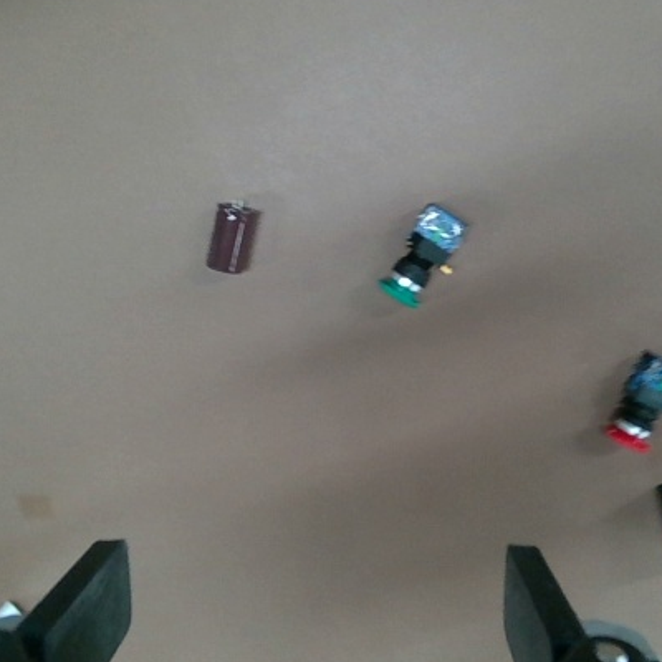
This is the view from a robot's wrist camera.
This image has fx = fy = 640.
**Work out where to send the fingers, relative to themselves, to reach the dark maroon component @ column 237, row 222. Give it in centimetres.**
8.4 cm left, 10.0 cm up and 34.4 cm forward in the hand's frame.

